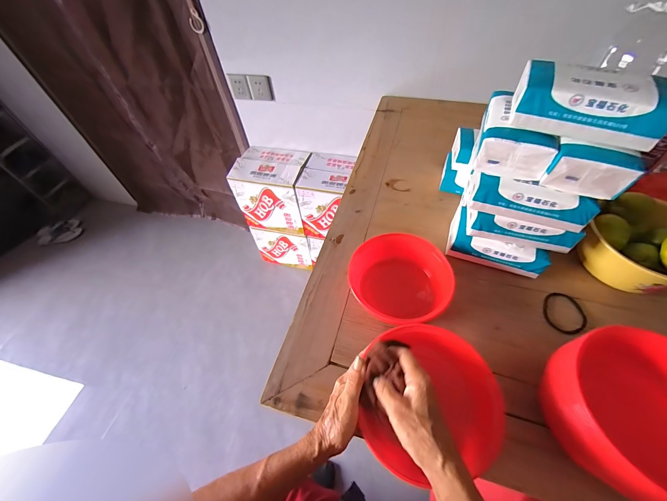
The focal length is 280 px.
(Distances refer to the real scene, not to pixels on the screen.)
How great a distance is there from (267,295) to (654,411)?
1.374m

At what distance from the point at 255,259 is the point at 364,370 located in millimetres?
1377

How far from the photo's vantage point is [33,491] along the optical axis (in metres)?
1.032

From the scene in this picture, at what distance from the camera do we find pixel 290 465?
1.027 feet

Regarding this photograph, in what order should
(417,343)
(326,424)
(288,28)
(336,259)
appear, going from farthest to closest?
(288,28) → (336,259) → (417,343) → (326,424)

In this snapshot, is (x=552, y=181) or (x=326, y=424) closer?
(x=326, y=424)

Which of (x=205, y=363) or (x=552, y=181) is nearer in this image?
(x=552, y=181)

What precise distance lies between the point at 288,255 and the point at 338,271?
99.5 cm

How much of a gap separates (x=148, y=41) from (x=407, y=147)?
103.8 centimetres

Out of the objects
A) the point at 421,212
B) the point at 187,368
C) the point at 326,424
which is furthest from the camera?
the point at 187,368

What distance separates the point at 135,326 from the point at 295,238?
0.953m

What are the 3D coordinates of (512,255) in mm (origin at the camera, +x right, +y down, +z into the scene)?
(307, 8, 480)

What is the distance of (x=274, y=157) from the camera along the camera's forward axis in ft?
4.007

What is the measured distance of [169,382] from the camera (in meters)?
1.208

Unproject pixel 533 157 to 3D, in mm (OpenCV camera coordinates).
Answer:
(269, -125, 377)

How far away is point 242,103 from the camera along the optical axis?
1143 millimetres

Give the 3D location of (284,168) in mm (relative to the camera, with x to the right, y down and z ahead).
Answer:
(-205, -341, 1165)

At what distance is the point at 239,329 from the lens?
1.415 metres

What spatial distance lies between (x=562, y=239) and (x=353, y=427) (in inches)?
16.56

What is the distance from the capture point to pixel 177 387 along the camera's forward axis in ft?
3.915

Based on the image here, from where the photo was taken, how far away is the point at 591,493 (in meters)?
0.344

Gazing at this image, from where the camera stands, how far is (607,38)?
55.8 cm

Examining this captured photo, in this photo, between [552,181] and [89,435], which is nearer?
[552,181]
